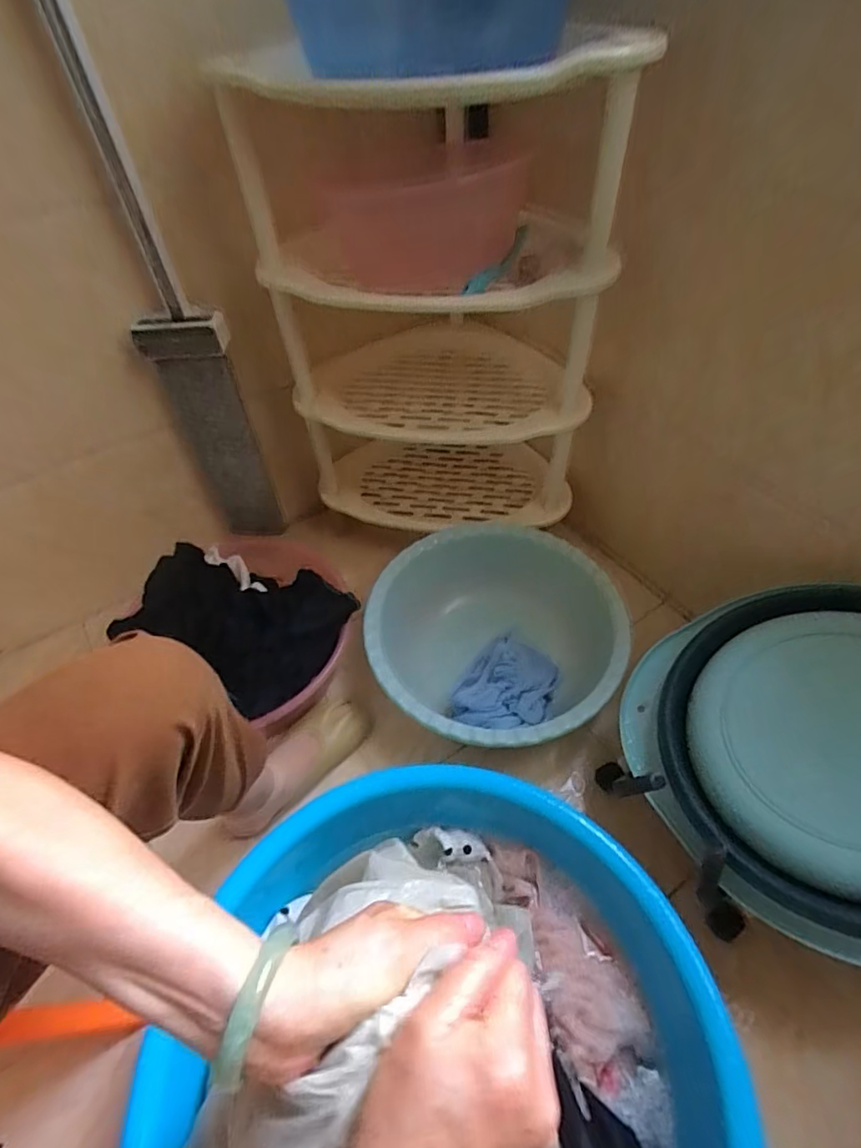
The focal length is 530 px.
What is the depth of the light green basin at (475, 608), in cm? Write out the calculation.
Edge pixels: (362, 636), (631, 636)
Real size ≈ 41.5 cm
Size in pixels = 631 - 362 = 269 px
Depth = focal length * real size / size in pixels = 530 * 41.5 / 269 = 81.8 cm
